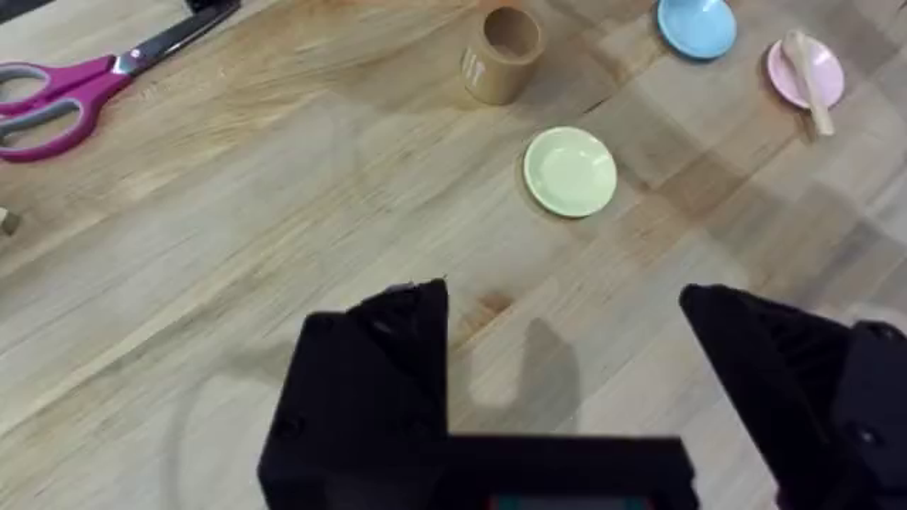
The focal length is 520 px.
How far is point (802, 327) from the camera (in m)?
0.168
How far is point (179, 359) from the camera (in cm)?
35.3
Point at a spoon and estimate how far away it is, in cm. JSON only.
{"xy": [811, 80], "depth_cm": 48.5}
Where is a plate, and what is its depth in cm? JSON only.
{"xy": [782, 65], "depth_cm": 49.1}
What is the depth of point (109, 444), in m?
0.333
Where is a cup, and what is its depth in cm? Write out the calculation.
Pixel: (503, 55)
Edges: (471, 40), (533, 71)
Apparent size = √((533 − 471)² + (71 − 40)²) = 69 px
Real size ≈ 5.4 cm
Distance = focal length × real size ÷ apparent size = 520 × 5.4 ÷ 69 = 40.7 cm
